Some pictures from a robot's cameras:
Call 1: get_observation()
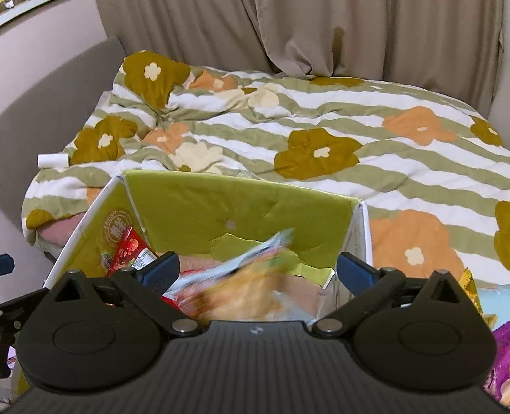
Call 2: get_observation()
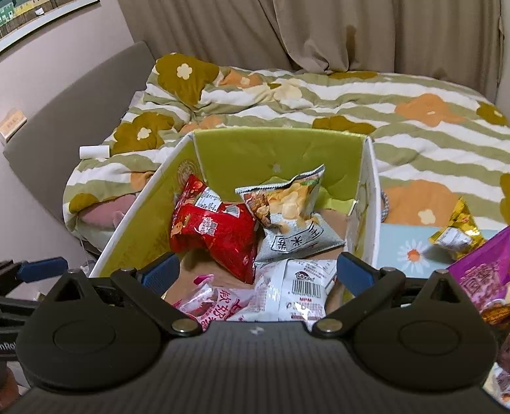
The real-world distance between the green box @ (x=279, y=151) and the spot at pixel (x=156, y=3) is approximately one hundred forty centimetres.
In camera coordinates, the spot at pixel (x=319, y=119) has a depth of eighty centimetres.
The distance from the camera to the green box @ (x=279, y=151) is thirty-two centimetres.
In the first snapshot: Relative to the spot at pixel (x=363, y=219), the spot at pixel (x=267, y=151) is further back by fifty-three centimetres.
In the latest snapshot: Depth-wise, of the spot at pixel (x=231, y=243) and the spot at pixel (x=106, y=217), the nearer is the spot at pixel (x=231, y=243).
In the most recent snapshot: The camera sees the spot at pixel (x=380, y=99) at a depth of seventy-nine centimetres.
